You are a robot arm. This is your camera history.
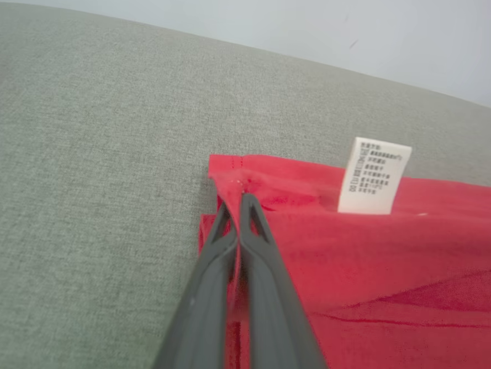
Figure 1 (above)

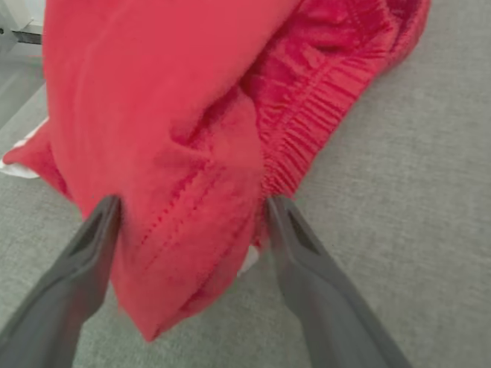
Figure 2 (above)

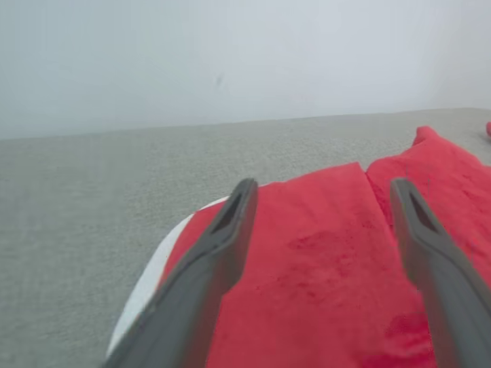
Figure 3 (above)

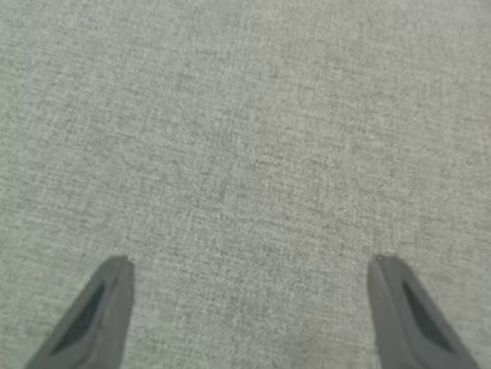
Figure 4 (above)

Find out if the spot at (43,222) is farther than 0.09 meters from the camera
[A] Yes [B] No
[A] Yes
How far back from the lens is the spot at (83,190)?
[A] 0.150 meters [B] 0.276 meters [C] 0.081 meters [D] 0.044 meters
[A] 0.150 meters
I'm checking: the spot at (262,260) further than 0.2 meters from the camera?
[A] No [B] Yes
[A] No
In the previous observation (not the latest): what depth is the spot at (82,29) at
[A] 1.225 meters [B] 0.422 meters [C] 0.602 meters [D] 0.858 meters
[B] 0.422 meters
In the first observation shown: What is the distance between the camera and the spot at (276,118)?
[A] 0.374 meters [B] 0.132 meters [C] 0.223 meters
[C] 0.223 meters
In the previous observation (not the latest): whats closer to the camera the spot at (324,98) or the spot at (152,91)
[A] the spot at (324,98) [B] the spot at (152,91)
[B] the spot at (152,91)
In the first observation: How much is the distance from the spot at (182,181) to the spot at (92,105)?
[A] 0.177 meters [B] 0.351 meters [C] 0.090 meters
[C] 0.090 meters
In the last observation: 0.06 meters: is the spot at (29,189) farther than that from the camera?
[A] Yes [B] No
[A] Yes
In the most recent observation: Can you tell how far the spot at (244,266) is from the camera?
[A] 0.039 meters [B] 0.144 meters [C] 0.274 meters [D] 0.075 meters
[B] 0.144 meters
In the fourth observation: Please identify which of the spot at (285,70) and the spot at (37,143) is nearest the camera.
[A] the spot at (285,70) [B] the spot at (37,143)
[B] the spot at (37,143)
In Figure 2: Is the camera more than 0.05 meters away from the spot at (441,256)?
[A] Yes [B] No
[A] Yes
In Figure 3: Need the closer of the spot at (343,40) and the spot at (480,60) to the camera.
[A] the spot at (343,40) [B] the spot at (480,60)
[A] the spot at (343,40)
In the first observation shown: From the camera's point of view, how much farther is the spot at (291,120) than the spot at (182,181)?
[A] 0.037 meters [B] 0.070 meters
[B] 0.070 meters
